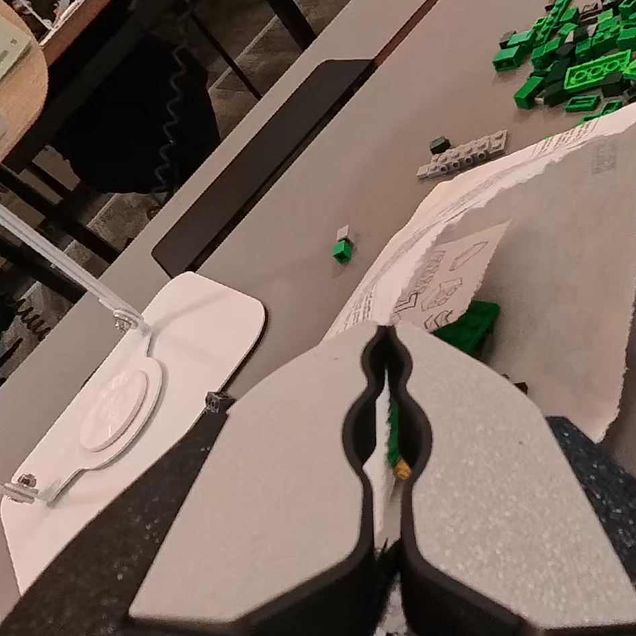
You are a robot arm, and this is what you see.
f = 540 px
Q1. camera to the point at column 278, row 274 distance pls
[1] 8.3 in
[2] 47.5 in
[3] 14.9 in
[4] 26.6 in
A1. [3] 14.9 in

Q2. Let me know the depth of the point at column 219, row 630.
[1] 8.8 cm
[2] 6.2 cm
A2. [2] 6.2 cm

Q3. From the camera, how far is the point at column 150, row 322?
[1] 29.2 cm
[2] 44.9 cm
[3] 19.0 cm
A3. [2] 44.9 cm

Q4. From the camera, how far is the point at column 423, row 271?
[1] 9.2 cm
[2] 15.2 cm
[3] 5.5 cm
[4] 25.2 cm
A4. [2] 15.2 cm

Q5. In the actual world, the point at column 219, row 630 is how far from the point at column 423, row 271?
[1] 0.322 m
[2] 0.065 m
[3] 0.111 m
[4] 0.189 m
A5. [3] 0.111 m

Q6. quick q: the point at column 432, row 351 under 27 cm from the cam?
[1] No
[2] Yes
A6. [2] Yes

